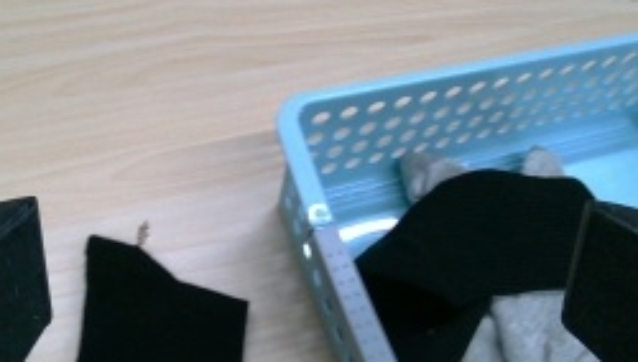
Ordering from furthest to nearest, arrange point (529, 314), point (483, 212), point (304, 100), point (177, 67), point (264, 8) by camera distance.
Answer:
point (264, 8)
point (177, 67)
point (483, 212)
point (529, 314)
point (304, 100)

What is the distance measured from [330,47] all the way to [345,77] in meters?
0.029

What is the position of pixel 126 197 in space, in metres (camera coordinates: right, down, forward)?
(-0.110, 0.009, 0.307)

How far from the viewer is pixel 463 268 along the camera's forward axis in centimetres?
28.0

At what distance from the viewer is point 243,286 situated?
0.963ft

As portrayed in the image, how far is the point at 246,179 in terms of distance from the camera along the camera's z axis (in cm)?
32.9

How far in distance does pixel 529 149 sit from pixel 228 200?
0.200m

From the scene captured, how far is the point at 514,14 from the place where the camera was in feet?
1.507

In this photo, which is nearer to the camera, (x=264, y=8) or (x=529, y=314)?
(x=529, y=314)

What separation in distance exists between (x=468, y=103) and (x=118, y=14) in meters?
0.239

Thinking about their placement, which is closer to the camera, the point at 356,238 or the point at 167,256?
the point at 167,256

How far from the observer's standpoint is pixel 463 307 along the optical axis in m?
0.270

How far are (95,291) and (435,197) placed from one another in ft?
0.611

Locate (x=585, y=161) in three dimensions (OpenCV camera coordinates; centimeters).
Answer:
(17.6, -1.2, 38.7)

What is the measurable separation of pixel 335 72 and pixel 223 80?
0.255ft

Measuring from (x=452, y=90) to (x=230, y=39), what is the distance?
0.537 ft

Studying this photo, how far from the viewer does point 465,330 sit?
0.270m

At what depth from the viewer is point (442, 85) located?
29.1 cm

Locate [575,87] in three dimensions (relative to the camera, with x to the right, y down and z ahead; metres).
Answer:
(0.152, -0.055, 0.349)

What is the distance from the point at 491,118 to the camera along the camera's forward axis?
1.120 ft

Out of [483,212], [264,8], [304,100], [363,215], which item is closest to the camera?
[304,100]

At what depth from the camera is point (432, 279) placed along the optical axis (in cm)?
25.9

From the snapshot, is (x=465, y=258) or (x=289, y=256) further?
(x=289, y=256)
